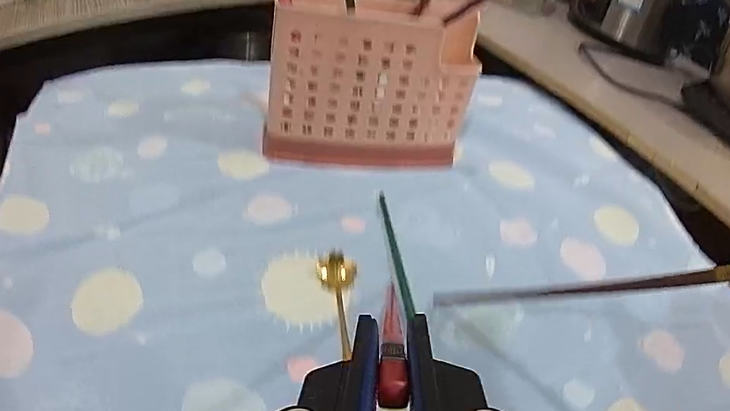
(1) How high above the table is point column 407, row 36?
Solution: Measured up from the table, point column 407, row 36 is at 12.8 centimeters.
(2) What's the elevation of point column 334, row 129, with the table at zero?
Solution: Measured up from the table, point column 334, row 129 is at 3.4 centimeters.
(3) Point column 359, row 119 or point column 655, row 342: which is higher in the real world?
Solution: Of point column 359, row 119 and point column 655, row 342, point column 359, row 119 is higher.
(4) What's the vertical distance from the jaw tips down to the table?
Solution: The tool tip's height over the table is 14.9 centimeters.
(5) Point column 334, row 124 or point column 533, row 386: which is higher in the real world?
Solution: Of point column 334, row 124 and point column 533, row 386, point column 334, row 124 is higher.
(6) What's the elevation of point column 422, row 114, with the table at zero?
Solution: Relative to the table, the height of point column 422, row 114 is 5.5 centimeters.
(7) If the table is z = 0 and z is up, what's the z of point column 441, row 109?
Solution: Point column 441, row 109 is 6.1 centimeters above the table.
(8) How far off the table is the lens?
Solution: The camera is 25.7 centimeters above the table.
